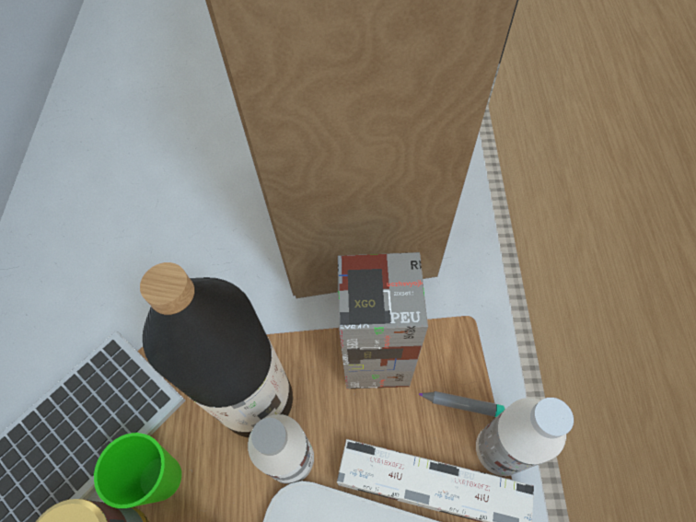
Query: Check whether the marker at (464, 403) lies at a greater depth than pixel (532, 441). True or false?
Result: true
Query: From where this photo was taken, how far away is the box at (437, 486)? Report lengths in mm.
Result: 503 millimetres
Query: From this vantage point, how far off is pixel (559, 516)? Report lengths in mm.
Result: 1160 millimetres
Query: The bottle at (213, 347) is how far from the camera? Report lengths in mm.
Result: 353 millimetres
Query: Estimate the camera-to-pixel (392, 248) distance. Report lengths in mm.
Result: 576 millimetres
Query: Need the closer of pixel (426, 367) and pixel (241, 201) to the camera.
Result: pixel (426, 367)
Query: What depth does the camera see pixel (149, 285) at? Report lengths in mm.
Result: 316 millimetres
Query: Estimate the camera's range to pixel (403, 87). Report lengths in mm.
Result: 370 millimetres
